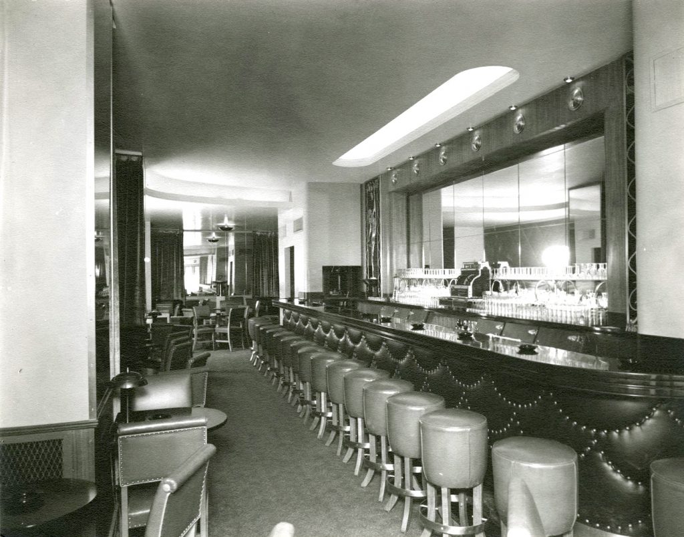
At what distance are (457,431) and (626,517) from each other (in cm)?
87

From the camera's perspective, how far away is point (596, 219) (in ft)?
16.0

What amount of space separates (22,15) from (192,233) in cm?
1336

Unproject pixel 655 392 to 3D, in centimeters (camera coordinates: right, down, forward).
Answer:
(133, 53, 194)

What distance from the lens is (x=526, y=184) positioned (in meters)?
5.95

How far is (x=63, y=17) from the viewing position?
7.43ft

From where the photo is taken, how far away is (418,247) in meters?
8.48

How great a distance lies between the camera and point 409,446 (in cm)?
262

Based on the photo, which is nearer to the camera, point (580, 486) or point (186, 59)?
point (580, 486)

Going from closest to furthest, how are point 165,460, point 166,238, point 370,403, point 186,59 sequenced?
point 165,460, point 370,403, point 186,59, point 166,238

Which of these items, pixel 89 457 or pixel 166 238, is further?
pixel 166 238

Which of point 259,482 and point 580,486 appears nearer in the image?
point 580,486

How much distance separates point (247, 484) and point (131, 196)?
4160mm

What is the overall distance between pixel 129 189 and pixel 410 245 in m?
4.87

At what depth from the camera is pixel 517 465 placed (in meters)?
1.99

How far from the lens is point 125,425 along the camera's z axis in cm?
214

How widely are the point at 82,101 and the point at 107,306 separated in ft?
4.29

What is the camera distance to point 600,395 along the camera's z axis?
2123 millimetres

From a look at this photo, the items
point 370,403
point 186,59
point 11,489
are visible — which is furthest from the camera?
point 186,59

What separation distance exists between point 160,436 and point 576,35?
4.16m

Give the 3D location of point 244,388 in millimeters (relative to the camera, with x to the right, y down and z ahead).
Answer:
(-1392, 1701, 6527)

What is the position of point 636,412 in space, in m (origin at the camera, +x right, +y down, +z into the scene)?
(1.36, 0.67, 2.12)

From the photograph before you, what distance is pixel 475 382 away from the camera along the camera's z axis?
9.93ft
